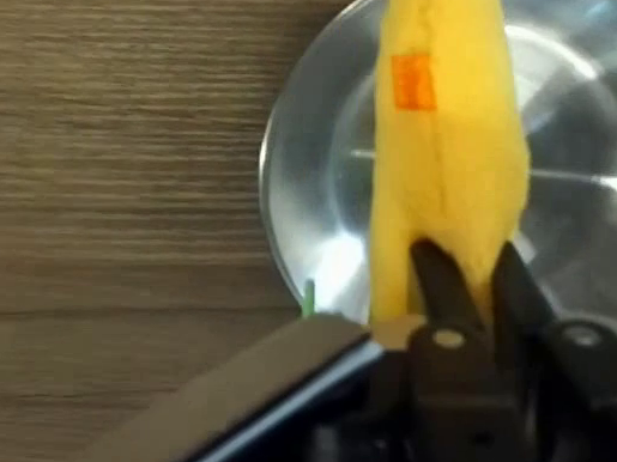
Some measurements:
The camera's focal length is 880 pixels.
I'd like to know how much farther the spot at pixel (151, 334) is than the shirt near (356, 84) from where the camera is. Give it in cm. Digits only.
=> Can't see any shirt.
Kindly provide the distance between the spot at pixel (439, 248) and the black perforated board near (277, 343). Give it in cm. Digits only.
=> Not in the image.
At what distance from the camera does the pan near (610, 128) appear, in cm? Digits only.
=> 27.1
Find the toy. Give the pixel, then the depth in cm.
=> (448, 56), 16.2 cm
